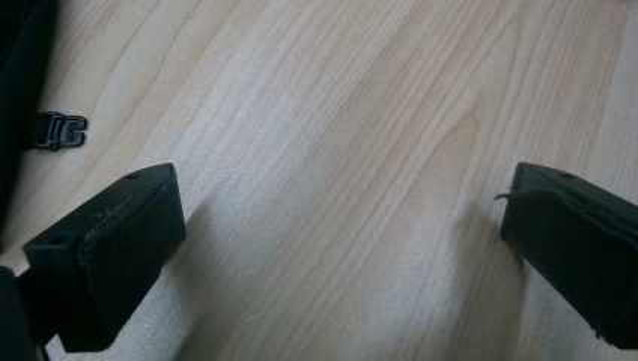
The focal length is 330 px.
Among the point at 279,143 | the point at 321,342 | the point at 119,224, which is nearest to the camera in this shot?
the point at 119,224

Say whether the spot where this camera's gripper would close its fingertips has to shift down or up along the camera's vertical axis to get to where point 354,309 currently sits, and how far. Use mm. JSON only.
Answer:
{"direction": "down", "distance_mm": 33}

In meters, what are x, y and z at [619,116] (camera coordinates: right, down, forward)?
(0.103, -0.022, 0.111)

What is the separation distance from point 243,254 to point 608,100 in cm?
13.5

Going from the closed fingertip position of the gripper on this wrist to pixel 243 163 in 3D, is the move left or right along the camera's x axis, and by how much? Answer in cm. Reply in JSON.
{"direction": "left", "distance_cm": 3.4}

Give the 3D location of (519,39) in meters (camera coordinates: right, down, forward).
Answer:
(0.077, -0.054, 0.125)

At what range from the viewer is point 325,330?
3.37 inches

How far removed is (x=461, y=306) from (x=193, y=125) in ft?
0.323

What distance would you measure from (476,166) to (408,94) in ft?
0.111

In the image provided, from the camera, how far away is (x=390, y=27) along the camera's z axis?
0.417ft

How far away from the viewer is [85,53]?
12.2cm

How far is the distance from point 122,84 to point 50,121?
2.5 centimetres

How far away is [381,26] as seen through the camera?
0.127 metres

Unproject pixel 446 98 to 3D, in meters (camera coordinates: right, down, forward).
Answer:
(0.044, -0.029, 0.114)

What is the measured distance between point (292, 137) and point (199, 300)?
0.056m

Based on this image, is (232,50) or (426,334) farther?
(232,50)

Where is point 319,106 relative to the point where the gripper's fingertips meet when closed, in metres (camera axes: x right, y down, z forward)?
(-0.010, -0.028, 0.001)

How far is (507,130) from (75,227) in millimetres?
120

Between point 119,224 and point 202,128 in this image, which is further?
point 202,128

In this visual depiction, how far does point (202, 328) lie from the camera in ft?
0.280

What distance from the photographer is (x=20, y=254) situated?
0.302 ft

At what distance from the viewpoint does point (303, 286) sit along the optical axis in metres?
0.090

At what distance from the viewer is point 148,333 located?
3.34 inches

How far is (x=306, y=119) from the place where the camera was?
11.0 cm

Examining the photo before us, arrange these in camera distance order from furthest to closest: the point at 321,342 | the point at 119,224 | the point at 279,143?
1. the point at 279,143
2. the point at 321,342
3. the point at 119,224

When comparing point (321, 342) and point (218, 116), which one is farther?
point (218, 116)

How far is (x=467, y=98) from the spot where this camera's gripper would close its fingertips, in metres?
0.052
